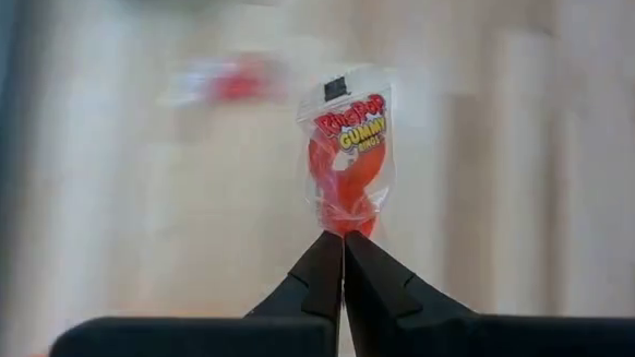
What's the depth of the red gummy candy packet at column 349, row 151 in this frame? In centimetres, please. Just the number. -> 10.8
Tell me the distance between the camera and the spot at column 330, row 25. In centimetres, please. Just the number. -> 26.0
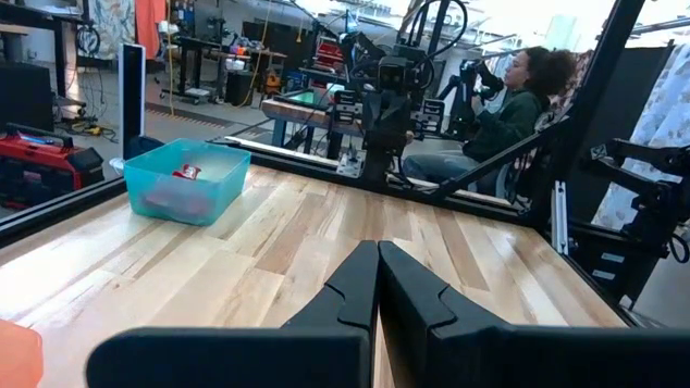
What's the depth of the spot at column 343, row 91 in this frame? In centimetres, please. Just the number. -> 60.7
Tell me the distance between the camera and the spot at column 184, row 26. In centimetres, please. Just the number. -> 450.5
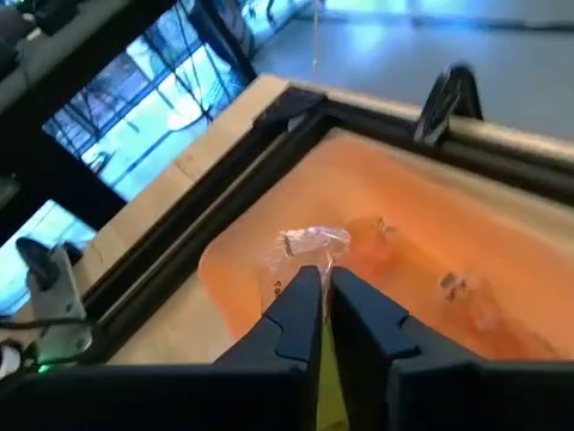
What's the depth of the spot at column 495, row 131 in this frame? In centimetres, please. Just the number. -> 26.3
Tell me the distance between the camera and the spot at column 132, row 30. In centimetres, please. Just the number. -> 58.8
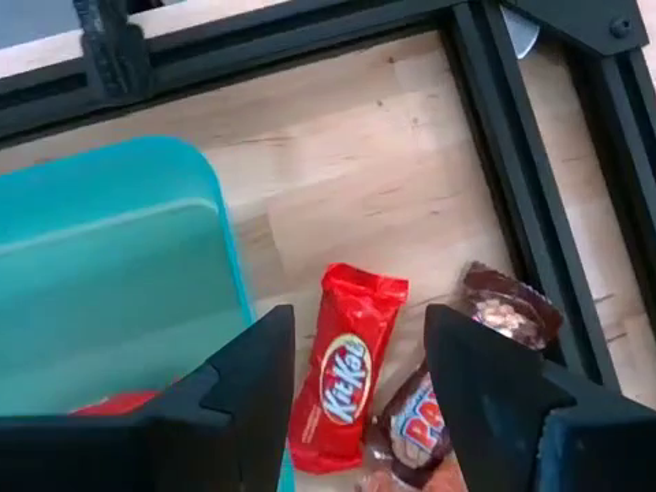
What's the depth of the red KitKat at column 346, row 369 in this frame? In centimetres, please. Just the number. -> 18.9
Tell me the distance between the camera and the red sweet at column 115, row 402. In centimetres, please. Just the number. -> 18.4
